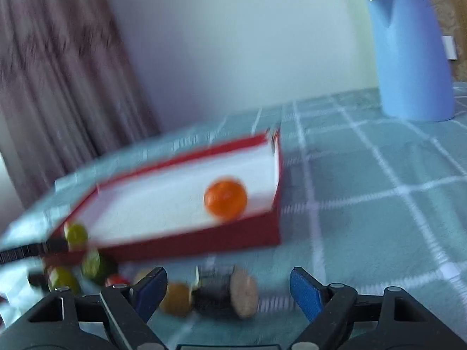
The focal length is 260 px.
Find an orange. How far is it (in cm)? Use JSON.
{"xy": [226, 194], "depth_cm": 24.9}
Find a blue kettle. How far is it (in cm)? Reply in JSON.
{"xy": [411, 64], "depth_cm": 28.6}
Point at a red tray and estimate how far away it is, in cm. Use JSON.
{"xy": [144, 213], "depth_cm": 33.6}
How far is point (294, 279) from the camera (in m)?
0.12
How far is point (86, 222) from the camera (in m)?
0.38
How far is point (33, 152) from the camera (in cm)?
89.8
